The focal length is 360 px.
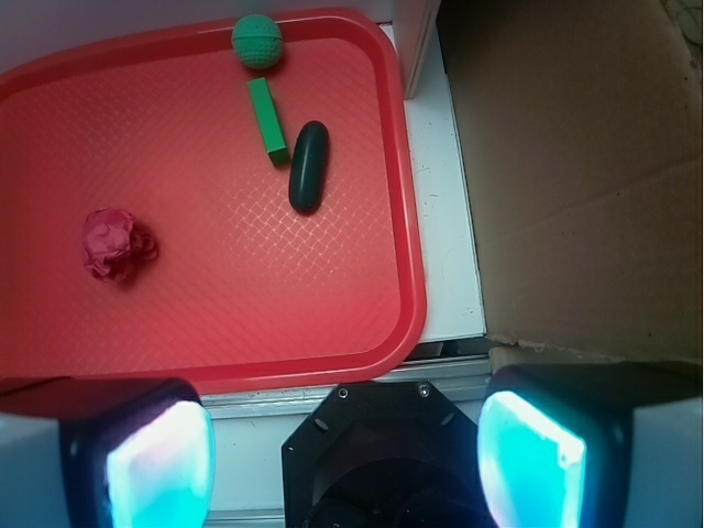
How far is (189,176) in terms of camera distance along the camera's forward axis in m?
0.303

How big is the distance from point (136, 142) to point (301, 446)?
28.5 cm

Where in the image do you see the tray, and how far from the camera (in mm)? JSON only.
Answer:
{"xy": [330, 287], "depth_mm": 293}

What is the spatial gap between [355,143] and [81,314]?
0.889ft

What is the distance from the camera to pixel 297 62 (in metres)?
0.311

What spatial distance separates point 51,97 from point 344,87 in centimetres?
27.4

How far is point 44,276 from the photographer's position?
0.974 ft

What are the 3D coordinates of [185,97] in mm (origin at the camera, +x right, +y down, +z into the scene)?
(-131, -151, 310)

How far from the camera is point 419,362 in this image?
28.6 cm

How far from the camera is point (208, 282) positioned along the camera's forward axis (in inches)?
11.59

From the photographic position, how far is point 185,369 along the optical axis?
0.942ft

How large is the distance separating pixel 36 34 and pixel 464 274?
0.433 m

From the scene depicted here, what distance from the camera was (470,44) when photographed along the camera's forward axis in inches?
9.83

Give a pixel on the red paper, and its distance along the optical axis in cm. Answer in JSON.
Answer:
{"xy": [112, 245], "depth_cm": 26.7}

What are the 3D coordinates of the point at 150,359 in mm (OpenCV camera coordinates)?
(-150, 73, 289)

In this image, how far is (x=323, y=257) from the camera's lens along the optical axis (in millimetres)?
295
